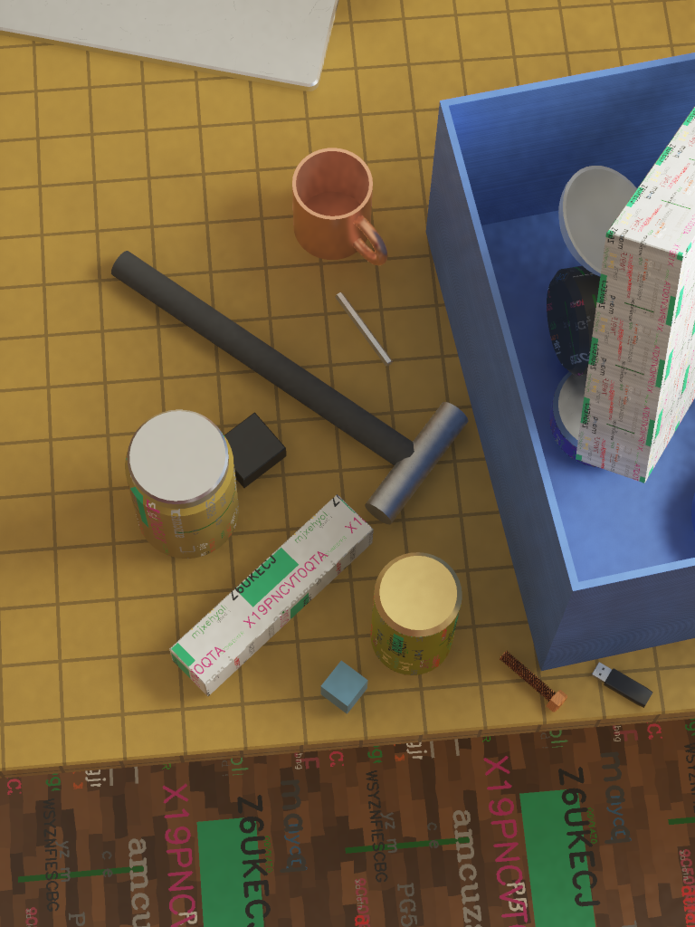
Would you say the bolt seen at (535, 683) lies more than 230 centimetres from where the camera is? no
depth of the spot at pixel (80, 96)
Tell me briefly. Close to 181 centimetres.
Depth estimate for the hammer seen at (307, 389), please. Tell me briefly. Somewhere near 168 centimetres.
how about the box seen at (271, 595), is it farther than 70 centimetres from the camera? yes
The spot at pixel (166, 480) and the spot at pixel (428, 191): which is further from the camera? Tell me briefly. The spot at pixel (428, 191), by depth.
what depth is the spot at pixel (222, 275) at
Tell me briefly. 175 centimetres or so.
